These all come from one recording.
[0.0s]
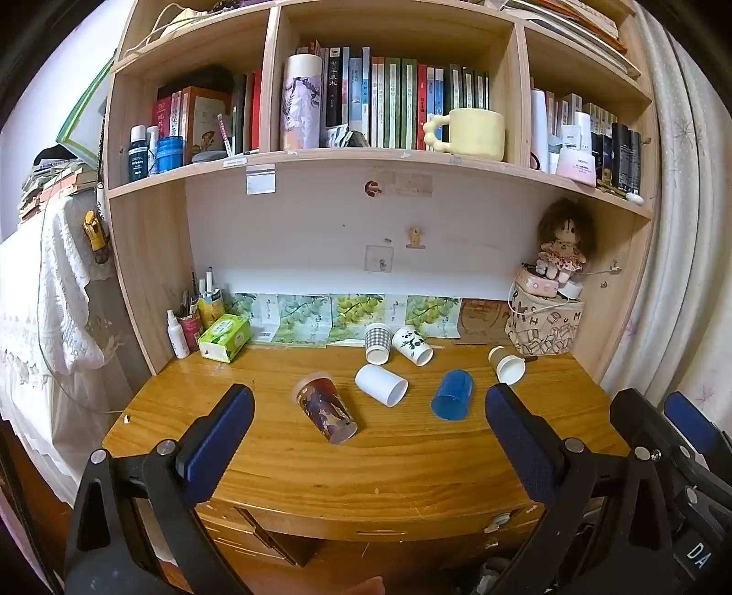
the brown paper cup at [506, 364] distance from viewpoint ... 56 cm.
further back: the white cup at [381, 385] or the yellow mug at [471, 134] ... The white cup.
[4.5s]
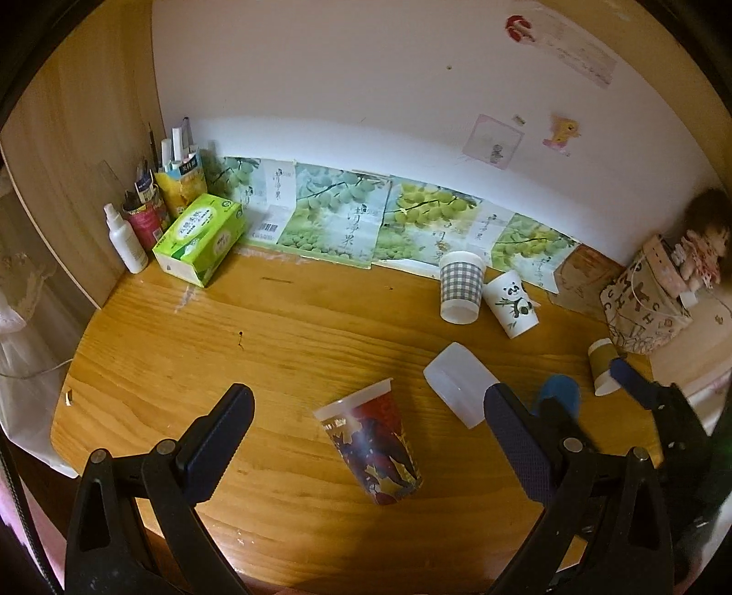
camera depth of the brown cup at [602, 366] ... 33 cm.
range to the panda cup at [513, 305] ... 35 cm.
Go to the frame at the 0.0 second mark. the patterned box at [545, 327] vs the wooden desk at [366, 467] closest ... The wooden desk.
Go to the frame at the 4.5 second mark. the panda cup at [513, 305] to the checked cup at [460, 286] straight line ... 8 cm.
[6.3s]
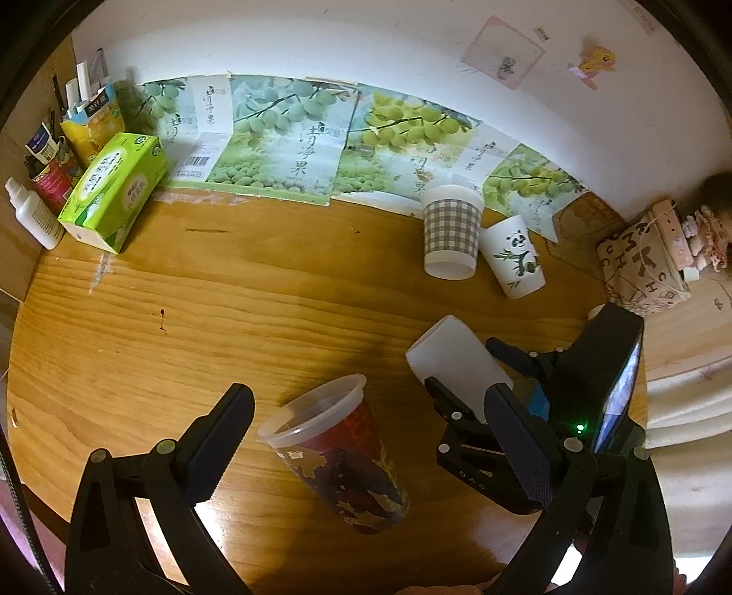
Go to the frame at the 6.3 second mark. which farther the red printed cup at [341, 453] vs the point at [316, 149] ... The point at [316, 149].
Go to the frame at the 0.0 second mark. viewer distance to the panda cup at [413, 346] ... 63 cm.
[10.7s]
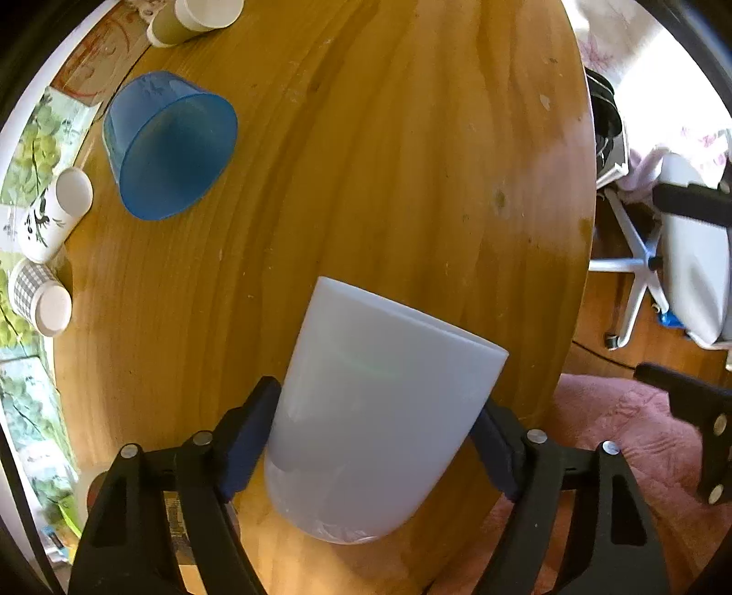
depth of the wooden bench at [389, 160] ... 12 cm.
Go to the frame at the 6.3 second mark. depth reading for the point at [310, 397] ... 20 cm.
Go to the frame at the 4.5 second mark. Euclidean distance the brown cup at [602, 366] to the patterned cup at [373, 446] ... 39 cm.
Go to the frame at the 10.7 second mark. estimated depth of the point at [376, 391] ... 7 cm.
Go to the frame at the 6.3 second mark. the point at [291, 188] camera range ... 29 cm.
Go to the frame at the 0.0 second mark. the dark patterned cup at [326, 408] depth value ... 43 cm.
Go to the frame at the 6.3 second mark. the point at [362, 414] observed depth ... 17 cm.
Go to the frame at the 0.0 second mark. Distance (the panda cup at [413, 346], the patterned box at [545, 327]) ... 36 cm.
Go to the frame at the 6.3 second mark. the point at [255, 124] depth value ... 29 cm.
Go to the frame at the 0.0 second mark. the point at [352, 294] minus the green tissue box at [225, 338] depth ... 15 cm.
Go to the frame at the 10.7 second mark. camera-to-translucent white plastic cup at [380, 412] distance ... 7 cm.
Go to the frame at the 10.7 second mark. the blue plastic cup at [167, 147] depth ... 9 cm.
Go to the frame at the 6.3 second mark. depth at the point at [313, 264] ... 27 cm.
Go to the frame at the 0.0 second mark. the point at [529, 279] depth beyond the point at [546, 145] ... 27 cm.
